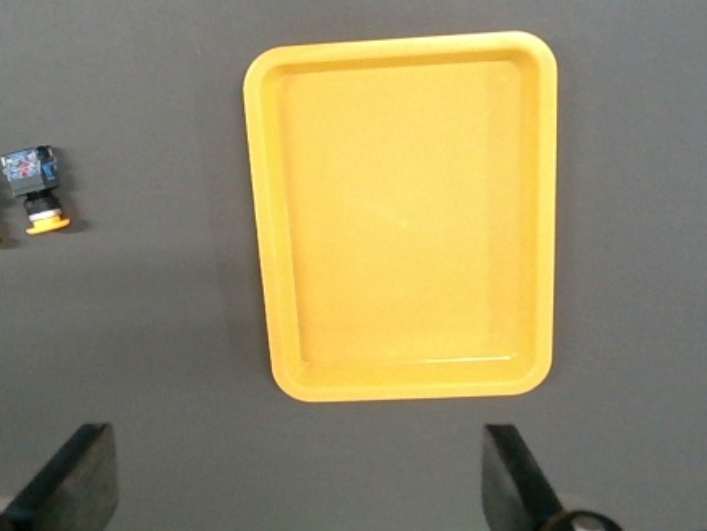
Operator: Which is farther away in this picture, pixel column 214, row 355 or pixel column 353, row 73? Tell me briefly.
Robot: Pixel column 214, row 355, by depth.
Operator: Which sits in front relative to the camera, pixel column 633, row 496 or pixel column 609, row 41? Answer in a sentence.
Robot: I'd say pixel column 609, row 41.
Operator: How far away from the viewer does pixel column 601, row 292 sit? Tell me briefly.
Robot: About 60.5 centimetres from the camera.
